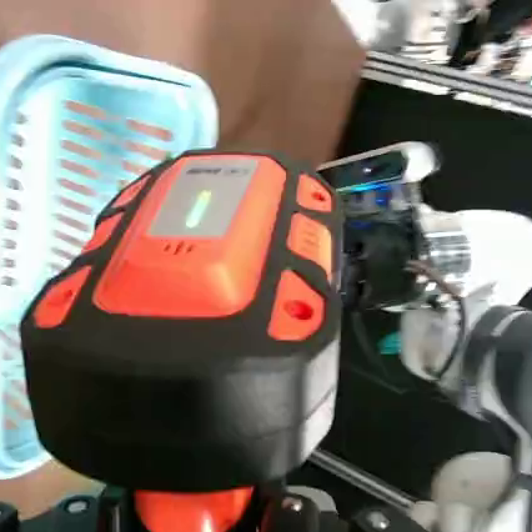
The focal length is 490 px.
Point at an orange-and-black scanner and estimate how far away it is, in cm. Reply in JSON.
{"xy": [182, 346], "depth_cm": 8.1}
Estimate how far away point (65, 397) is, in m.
0.08
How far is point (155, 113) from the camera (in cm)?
42.8
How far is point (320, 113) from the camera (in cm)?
116.3
